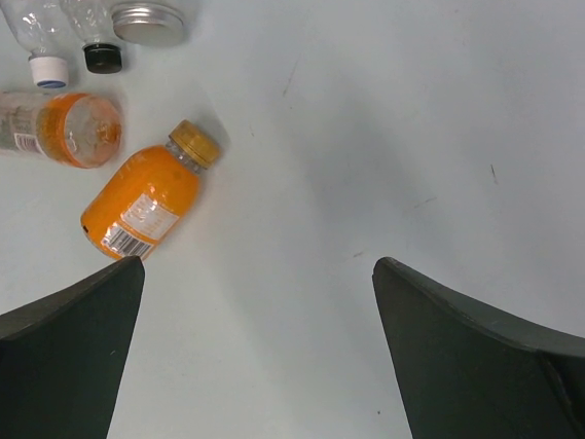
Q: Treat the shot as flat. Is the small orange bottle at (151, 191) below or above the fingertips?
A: Above.
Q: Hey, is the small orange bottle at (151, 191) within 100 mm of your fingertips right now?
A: No.
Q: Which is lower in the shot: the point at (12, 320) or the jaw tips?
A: The point at (12, 320).
